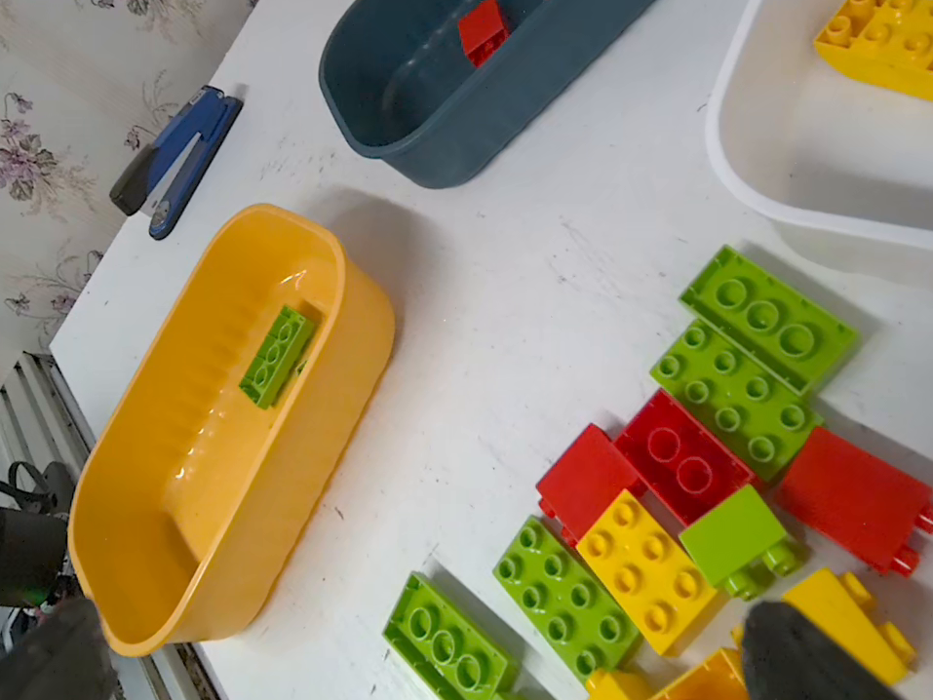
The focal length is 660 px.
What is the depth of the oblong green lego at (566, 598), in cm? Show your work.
True size ~ 3.4 cm
Edges: (534, 627), (594, 575)
Size in pixels = sqrt((594 - 534)**2 + (627 - 575)**2) = 79 px
Depth = focal length * true size / size in pixels = 660 * 3.4 / 79 = 28.4 cm
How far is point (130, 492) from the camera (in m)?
0.464
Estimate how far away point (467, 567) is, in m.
0.320
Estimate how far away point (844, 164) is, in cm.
28.7
